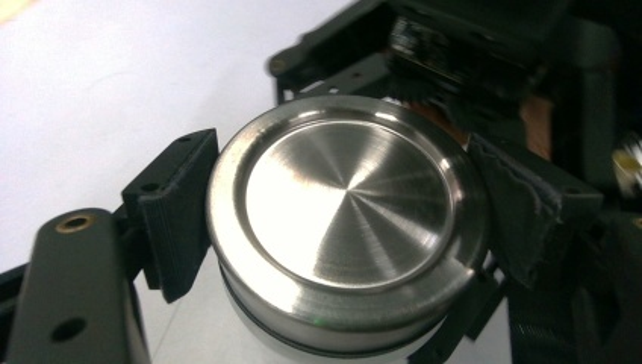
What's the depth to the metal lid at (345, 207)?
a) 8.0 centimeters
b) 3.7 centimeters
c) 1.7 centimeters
a
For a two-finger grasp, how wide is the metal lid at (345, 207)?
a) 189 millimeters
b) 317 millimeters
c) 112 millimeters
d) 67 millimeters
d
